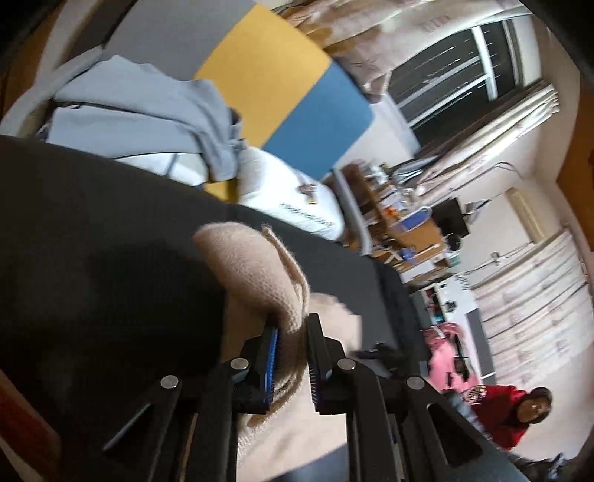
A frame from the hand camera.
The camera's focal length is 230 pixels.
Input: Depth check: which is nearer the camera, pixel (479,288) or pixel (402,152)?
Output: Pixel (402,152) is nearer.
Input: Seen from the camera, which is farther off, pixel (436,237) or pixel (457,380)?
Output: Pixel (436,237) lies farther out.
Input: Find the distance between pixel (266,174) and the camera. (in m)
Output: Looks like 0.73 m.
Input: What's the length of the vector from pixel (475,330) to pixel (437,271)? (in m)
Output: Best guess: 0.99 m.
Input: how far away is pixel (475,330) from the camera in this shot
(in m)
Output: It's 2.13 m away.
Input: What depth does the camera see pixel (437,271) at? (in m)
Output: I'd say 2.63 m.
Input: Determine the distance from pixel (457,380) to pixel (436,237). (in m)
Output: I get 1.47 m.
Input: how far away is pixel (479,288) from pixel (402,152)
(in m)
Output: Roughly 2.21 m in a straight line.
